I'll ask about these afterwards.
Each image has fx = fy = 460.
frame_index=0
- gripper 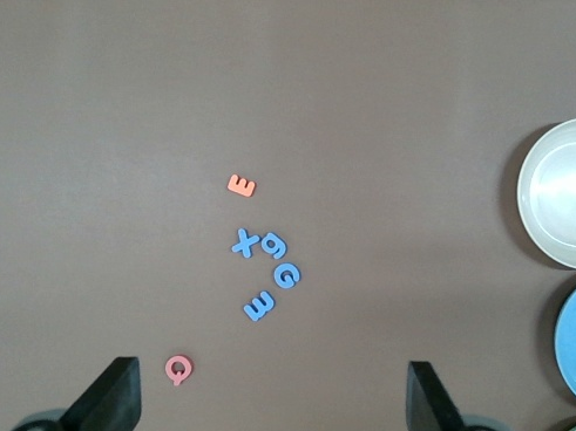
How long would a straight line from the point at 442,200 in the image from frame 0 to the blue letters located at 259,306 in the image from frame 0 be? 27.8 centimeters
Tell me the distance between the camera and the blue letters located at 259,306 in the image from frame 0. 59.2 centimeters
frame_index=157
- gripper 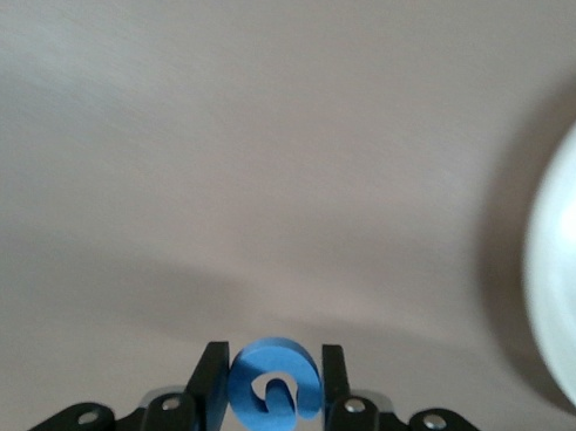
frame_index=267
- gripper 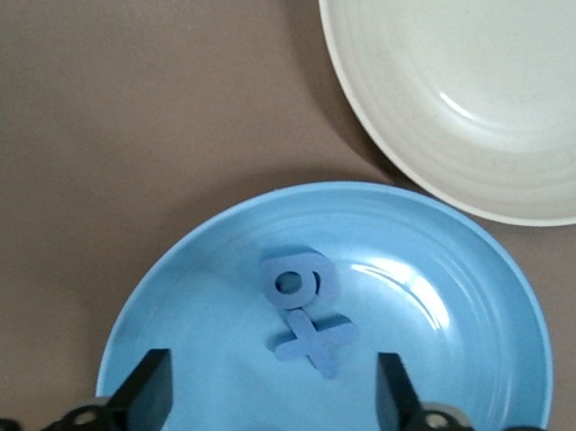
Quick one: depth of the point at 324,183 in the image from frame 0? 59.7 centimeters
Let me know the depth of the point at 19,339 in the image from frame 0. 60.1 centimeters
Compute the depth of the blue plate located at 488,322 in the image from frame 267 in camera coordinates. 20.5 centimeters
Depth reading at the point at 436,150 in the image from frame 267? 19.2 centimeters
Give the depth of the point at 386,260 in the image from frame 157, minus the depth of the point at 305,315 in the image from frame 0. -37.5 centimeters
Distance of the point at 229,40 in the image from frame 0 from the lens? 59.7 centimeters
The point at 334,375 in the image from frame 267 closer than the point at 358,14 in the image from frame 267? no
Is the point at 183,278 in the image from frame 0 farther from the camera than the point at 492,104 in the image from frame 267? yes
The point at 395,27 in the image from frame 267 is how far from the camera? 18.7 centimeters
